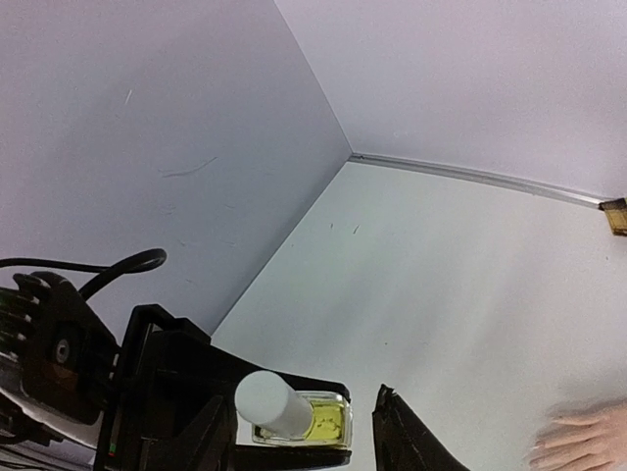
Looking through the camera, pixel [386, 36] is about 536 mm away.
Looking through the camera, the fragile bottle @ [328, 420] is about 109 mm away.
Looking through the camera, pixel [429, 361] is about 455 mm away.
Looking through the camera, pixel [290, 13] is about 608 mm away.
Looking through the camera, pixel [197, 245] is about 644 mm away.
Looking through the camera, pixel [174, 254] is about 614 mm away.
